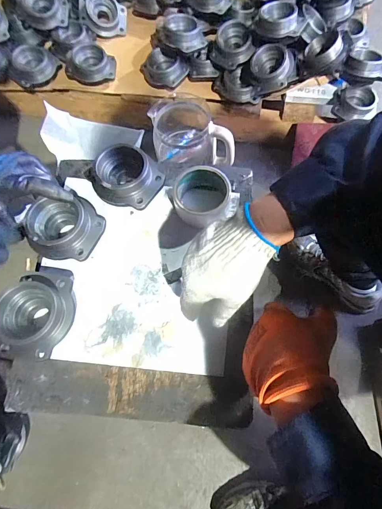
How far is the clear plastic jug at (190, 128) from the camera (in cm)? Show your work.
Opposite edges: (152, 135), (233, 136)
Real size ≈ 20.5 cm
Size in the image = √((233 − 152)² + (136 − 135)²) = 81 px
Focal length ≈ 310 px
Depth = focal length × real size ÷ size in the image = 310 × 20.5 ÷ 81 = 78.5 cm
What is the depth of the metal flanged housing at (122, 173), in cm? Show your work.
Opposite edges: (98, 155), (152, 200)
Real size ≈ 11.2 cm
Size in the image = √((152 − 98)² + (200 − 155)²) = 70 px
Depth = focal length × real size ÷ size in the image = 310 × 11.2 ÷ 70 = 49.6 cm
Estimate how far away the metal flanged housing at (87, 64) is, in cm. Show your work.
Opposite edges: (65, 64), (116, 64)
Real size ≈ 13.0 cm
Size in the image = 116 − 65 = 51 px
Depth = focal length × real size ÷ size in the image = 310 × 13.0 ÷ 51 = 79.0 cm
